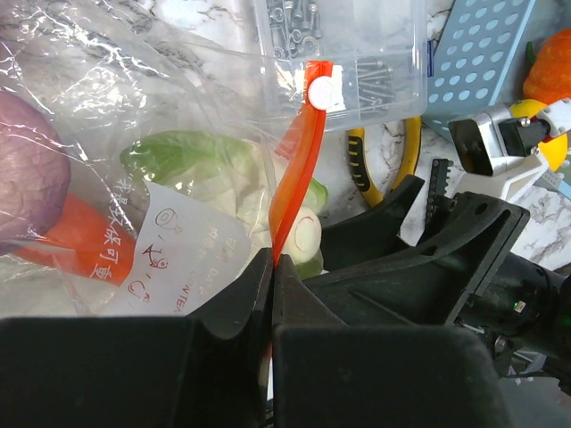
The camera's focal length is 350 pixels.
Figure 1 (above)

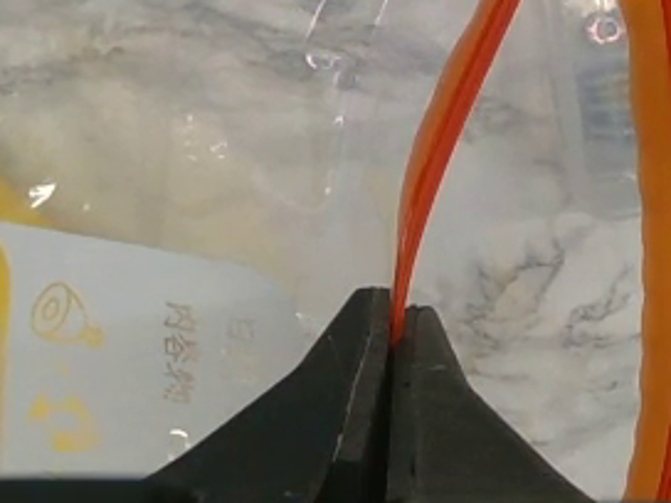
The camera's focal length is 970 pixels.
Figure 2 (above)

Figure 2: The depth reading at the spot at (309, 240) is 0.332 metres.
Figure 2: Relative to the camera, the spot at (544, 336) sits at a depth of 0.339 metres.
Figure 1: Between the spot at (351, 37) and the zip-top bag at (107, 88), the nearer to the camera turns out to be the zip-top bag at (107, 88).
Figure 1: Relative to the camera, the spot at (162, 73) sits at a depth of 0.223 metres.
